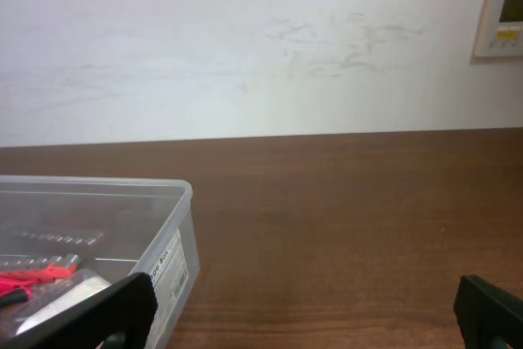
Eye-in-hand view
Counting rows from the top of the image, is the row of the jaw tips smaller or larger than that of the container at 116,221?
larger
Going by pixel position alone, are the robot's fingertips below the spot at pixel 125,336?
no
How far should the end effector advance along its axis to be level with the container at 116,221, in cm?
18.9 cm
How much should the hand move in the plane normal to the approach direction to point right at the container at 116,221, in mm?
left by 186 mm, then down by 101 mm
